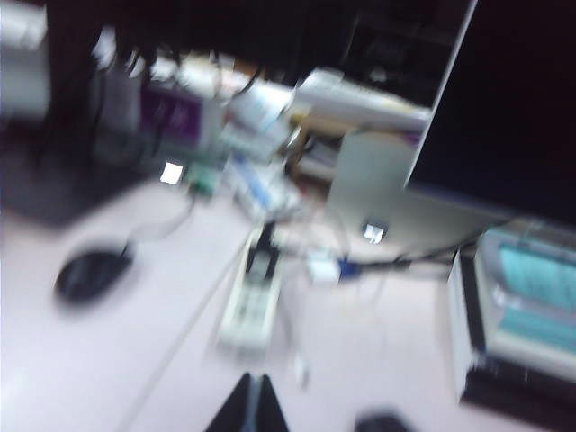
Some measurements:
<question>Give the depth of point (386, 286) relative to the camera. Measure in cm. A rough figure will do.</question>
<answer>Depth: 60 cm.</answer>
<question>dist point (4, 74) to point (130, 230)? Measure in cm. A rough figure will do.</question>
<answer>About 34 cm.</answer>
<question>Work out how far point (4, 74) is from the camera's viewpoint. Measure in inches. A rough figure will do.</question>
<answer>Maybe 26 in.</answer>
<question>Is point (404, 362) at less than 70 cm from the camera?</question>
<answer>yes</answer>
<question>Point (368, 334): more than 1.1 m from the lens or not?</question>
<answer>no</answer>
